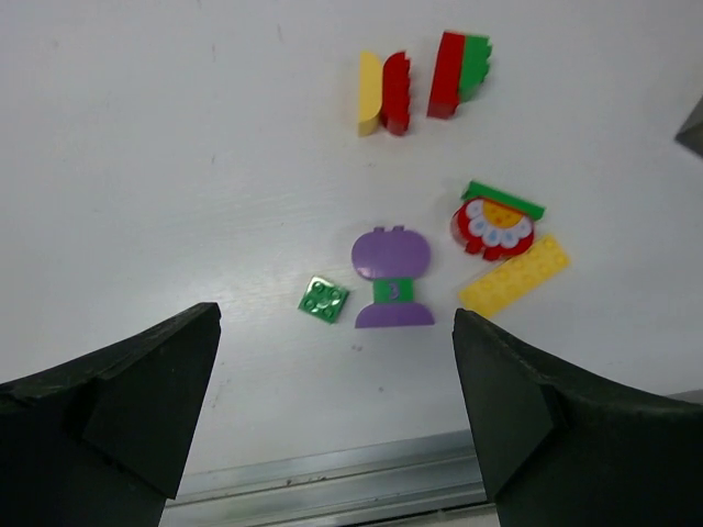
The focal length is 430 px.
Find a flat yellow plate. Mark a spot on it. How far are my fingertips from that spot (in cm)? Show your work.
Where the fingertips would meet: at (333, 315), depth ≈ 14.9 cm
Flat yellow plate: at (514, 275), depth ≈ 36.2 cm
Ahead = object depth − fingertip depth = 36.2 − 14.9 = 21.3 cm
Right of the fingertips ≈ 14.3 cm
Down from the fingertips ≈ -1.0 cm
Straight-line distance = √(ahead² + right² + down²) = √(21.3² + 14.3² + (-1.0)²) = 25.7 cm
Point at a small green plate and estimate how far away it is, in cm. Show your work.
Location: (323, 299)
Edges: (305, 291), (341, 307)
Span in pixels = √((341 − 305)² + (307 − 291)²) = 39 px
Real span ≈ 3.3 cm
Distance = focal length × real span / span in pixels = 430 × 3.3 / 39 = 36.4 cm
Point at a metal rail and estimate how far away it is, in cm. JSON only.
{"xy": [330, 489], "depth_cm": 36.8}
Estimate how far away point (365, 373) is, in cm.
37.0
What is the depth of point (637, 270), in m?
0.366
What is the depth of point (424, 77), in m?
0.389
